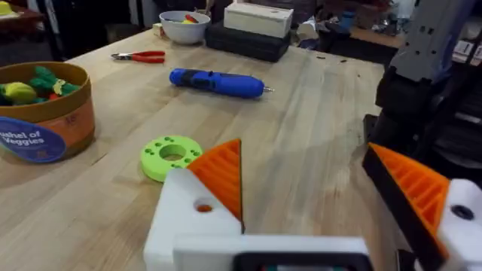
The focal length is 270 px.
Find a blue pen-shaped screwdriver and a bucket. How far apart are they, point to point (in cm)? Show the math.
Blue pen-shaped screwdriver: at (233, 85), depth ≈ 57.4 cm
Bucket: at (47, 128), depth ≈ 34.6 cm
Gap across the image ≈ 25.1 cm
Depth gap = 57.4 − 34.6 = 22.8 cm
Distance = √(gap across the image² + depth gap²) = √(25.1² + 22.8²) = 33.9 cm
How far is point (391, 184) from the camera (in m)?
0.192
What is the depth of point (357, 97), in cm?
66.2
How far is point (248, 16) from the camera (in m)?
0.792
